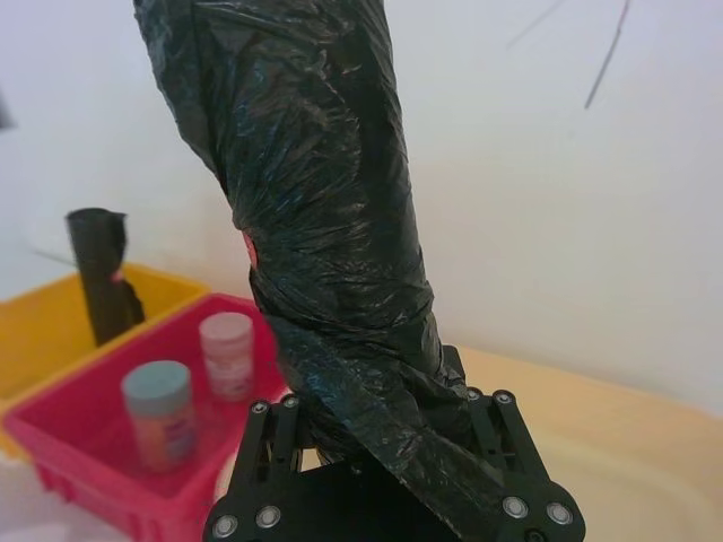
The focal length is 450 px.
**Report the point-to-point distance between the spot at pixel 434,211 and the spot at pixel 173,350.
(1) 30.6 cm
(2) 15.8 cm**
1

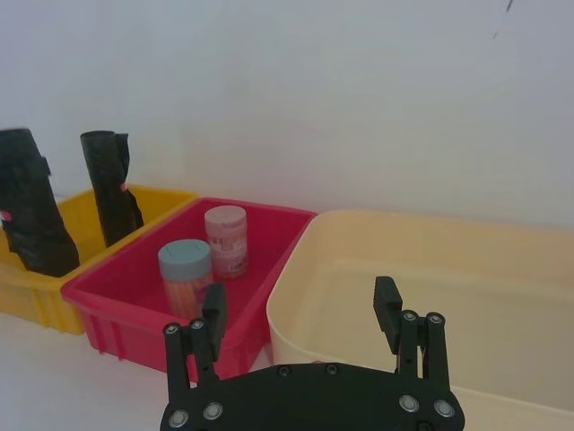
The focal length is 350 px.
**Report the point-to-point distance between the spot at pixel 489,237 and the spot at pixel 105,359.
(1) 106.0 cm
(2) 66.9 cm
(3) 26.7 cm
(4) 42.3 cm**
4

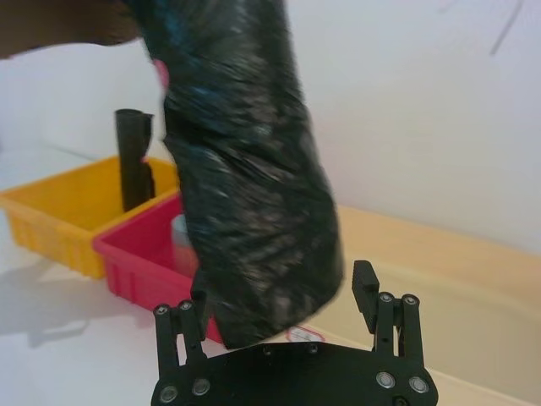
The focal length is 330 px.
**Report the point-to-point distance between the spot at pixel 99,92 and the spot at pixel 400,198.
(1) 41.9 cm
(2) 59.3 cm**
2

